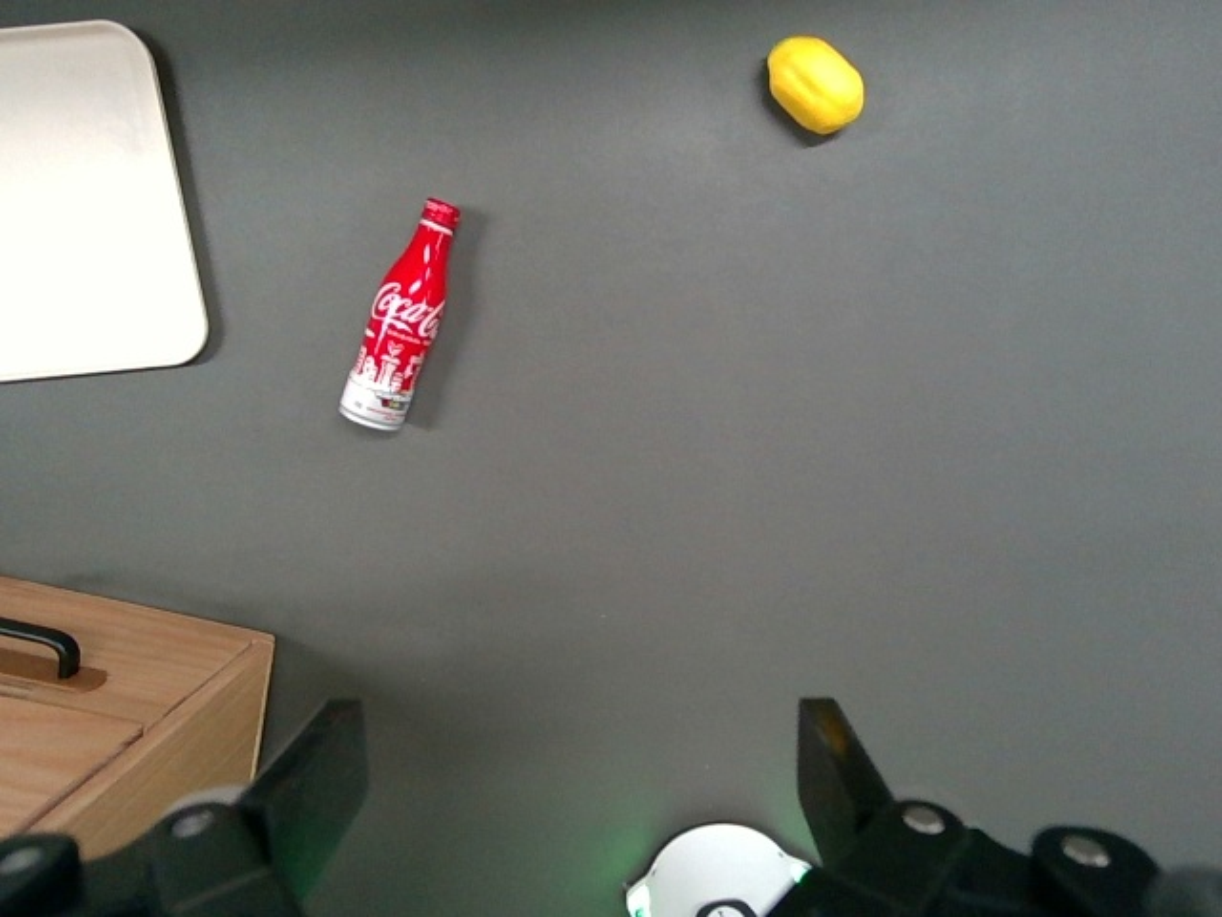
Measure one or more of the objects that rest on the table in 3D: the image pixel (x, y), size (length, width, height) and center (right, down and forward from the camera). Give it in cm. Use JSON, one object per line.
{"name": "red coca-cola bottle", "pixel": [409, 302], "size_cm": [18.7, 5.1, 5.3], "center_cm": [-16.2, -11.4, 60.1]}

